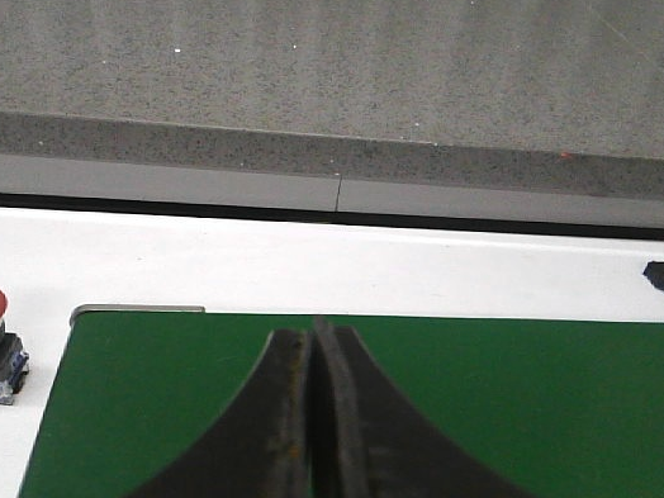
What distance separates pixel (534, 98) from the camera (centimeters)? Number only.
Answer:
62.7
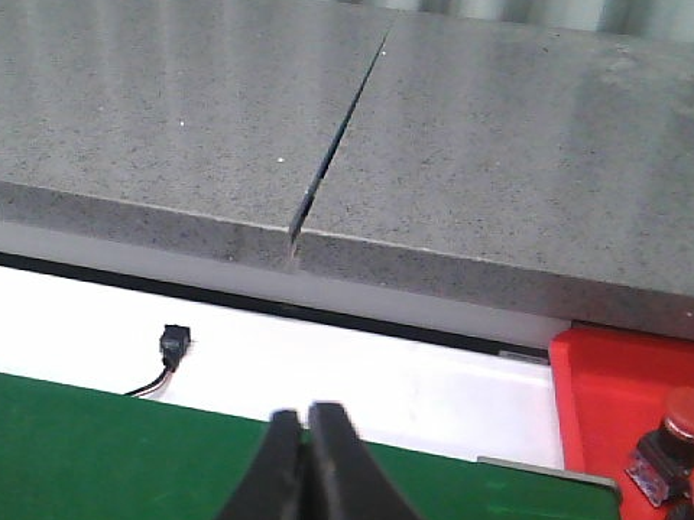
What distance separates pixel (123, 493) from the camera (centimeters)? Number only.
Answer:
36.6
